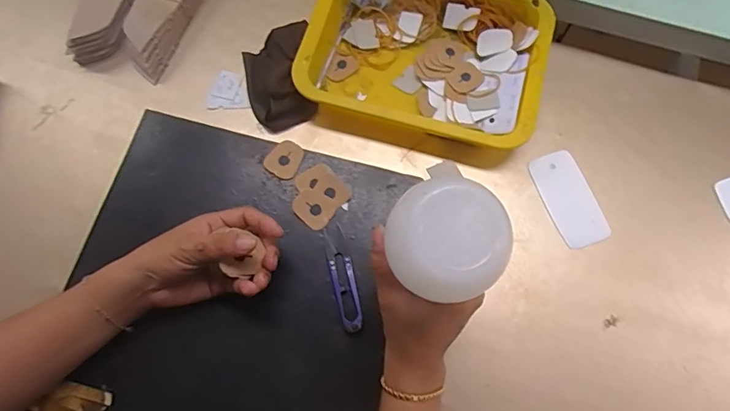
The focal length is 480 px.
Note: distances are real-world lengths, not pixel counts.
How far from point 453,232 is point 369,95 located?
312 mm

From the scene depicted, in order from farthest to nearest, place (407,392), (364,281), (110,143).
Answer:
1. (110,143)
2. (364,281)
3. (407,392)

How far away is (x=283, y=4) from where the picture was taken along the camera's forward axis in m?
0.565

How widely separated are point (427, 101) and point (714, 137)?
0.318m

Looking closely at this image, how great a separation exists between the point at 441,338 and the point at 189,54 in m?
0.419

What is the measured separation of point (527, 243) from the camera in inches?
19.27

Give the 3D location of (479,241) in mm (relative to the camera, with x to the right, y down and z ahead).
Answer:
(61, 19, 261)

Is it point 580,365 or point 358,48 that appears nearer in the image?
point 580,365

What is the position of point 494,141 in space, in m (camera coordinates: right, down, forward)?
(0.131, -0.065, 0.490)

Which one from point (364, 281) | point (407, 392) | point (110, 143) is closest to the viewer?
point (407, 392)

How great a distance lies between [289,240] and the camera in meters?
0.470

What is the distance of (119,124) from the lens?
20.30 inches

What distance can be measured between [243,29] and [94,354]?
0.370 m

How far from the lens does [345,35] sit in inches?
21.89

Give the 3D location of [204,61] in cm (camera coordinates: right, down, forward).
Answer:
(-18.2, -16.4, 55.1)

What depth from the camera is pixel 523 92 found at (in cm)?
51.0

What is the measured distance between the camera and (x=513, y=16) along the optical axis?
0.549 m

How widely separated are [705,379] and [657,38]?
14.56 inches

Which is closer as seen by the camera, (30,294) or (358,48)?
(30,294)

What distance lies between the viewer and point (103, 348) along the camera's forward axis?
42.8cm

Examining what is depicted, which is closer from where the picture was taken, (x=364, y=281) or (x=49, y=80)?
(x=364, y=281)

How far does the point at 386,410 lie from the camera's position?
0.384 meters

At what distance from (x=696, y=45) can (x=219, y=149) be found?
546 mm
